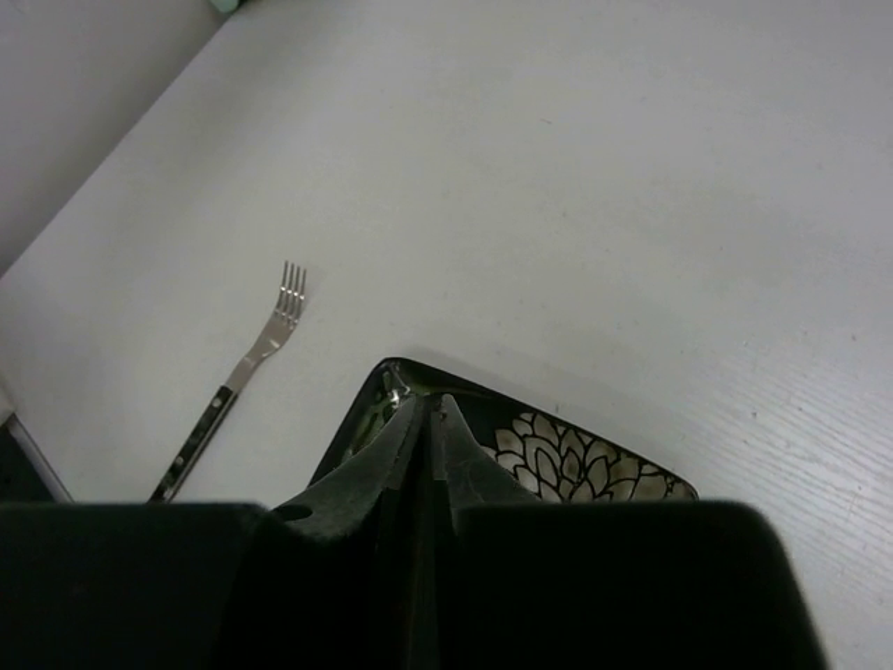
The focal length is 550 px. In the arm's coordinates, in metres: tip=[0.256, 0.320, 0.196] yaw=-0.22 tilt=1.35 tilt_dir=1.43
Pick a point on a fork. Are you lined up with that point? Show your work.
Fork: pixel (276, 331)
Where the gripper would land if it went straight down: (542, 511)
Gap right in the image ≈ -0.180 m
Gap up in the image ≈ 0.135 m
Image right, in the arm's axes = (cos(yaw), sin(yaw)) = (cos(-0.22), sin(-0.22)) = (0.976, -0.218)
Image up, in the arm's axes = (-sin(yaw), cos(yaw)) = (0.218, 0.976)
Move = gap right × image right + gap up × image up = -0.180 × (0.976, -0.218) + 0.135 × (0.218, 0.976) = (-0.146, 0.171) m
Goal = tip + move = (0.256, 0.320) + (-0.146, 0.171) = (0.110, 0.491) m
Distance to move = √((-0.146)² + 0.171²) = 0.225 m
Lined up (within 0.02 m)? 0.225 ≥ 0.02, so no
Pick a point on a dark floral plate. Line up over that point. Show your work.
Dark floral plate: pixel (560, 461)
Where the gripper would land if it went straight down: (542, 511)
Gap right in the image ≈ 0.014 m
Gap up in the image ≈ 0.021 m
Image right, in the arm's axes = (cos(yaw), sin(yaw)) = (cos(-0.22), sin(-0.22)) = (0.976, -0.218)
Image up, in the arm's axes = (-sin(yaw), cos(yaw)) = (0.218, 0.976)
Move = gap right × image right + gap up × image up = 0.014 × (0.976, -0.218) + 0.021 × (0.218, 0.976) = (0.018, 0.017) m
Goal = tip + move = (0.256, 0.320) + (0.018, 0.017) = (0.274, 0.337) m
Distance to move = √(0.018² + 0.017²) = 0.025 m
Lined up to begin with (within 0.02 m)? 0.025 ≥ 0.02, so no
